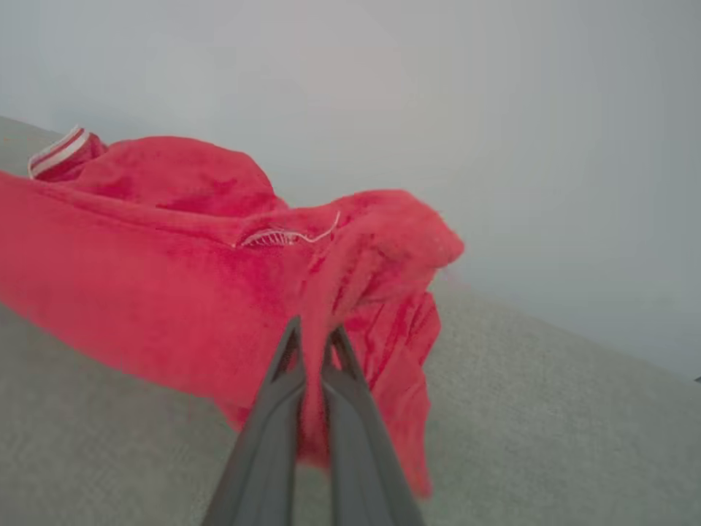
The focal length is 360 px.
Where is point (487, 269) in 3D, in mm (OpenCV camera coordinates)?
(158, 8, 443)

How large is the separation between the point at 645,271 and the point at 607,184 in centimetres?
10.8

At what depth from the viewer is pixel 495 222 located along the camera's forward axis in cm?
40.0

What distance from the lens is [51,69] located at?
1.525ft

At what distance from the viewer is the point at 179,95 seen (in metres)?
0.426

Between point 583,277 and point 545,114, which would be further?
point 583,277

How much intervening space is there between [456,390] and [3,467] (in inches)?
10.07

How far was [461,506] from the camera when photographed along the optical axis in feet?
0.585

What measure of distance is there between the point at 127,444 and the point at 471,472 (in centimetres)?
18.4

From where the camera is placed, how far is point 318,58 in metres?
0.349

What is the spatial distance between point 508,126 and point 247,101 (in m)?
0.266

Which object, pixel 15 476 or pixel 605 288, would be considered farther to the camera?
pixel 605 288

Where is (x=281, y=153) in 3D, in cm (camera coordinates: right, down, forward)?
(-8.3, -13.1, 43.3)

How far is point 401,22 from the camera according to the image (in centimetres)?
30.9

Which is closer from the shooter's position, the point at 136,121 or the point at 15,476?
the point at 15,476

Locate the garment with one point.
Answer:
[146, 269]

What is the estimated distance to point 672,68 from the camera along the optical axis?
0.899ft

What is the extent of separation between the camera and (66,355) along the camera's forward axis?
0.200m
